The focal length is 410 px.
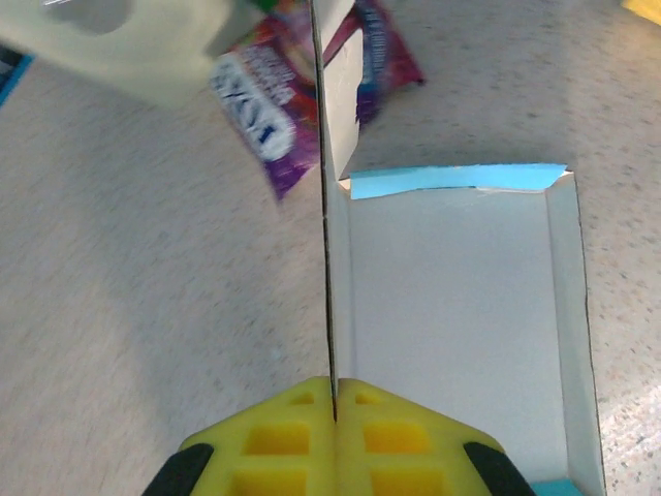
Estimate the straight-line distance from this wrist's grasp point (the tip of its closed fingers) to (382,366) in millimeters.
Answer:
204

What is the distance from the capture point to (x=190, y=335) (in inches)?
14.00

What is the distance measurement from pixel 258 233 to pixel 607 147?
0.25m

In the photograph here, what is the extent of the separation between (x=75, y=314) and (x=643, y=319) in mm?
477

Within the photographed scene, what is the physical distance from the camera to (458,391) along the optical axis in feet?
0.90

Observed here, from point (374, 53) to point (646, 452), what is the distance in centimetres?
29.9

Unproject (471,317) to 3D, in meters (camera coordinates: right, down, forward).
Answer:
(0.095, 0.045, 0.275)

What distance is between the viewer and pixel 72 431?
40.3cm

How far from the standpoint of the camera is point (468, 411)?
0.27m

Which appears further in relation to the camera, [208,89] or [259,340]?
[208,89]

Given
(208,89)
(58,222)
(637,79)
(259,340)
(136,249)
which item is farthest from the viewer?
(58,222)

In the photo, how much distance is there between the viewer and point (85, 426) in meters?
0.40

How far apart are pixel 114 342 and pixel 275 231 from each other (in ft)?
0.66

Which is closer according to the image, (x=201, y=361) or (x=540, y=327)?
(x=540, y=327)

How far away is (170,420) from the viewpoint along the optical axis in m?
0.36

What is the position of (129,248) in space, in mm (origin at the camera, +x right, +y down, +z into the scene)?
(-192, -3, 382)

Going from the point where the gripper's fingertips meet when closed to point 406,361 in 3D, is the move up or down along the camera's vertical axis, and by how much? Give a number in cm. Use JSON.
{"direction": "down", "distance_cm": 4.3}

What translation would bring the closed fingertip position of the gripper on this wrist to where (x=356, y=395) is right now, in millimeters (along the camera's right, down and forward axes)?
(4, -5, -10)

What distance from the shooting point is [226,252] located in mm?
344

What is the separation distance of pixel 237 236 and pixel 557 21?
277mm

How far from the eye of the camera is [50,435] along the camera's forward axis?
1.362 feet

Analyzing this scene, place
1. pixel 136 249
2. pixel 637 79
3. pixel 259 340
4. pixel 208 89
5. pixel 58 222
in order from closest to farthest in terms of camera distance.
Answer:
pixel 637 79
pixel 259 340
pixel 208 89
pixel 136 249
pixel 58 222

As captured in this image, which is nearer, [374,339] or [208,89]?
[374,339]

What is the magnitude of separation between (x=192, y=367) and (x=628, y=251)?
0.34 metres

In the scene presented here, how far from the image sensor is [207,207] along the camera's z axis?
35.2 cm

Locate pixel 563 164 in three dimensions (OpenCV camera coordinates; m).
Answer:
(0.142, -0.054, 0.247)

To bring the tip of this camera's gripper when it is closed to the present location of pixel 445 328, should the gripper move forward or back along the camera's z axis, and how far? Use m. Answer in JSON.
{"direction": "forward", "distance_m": 0.187}
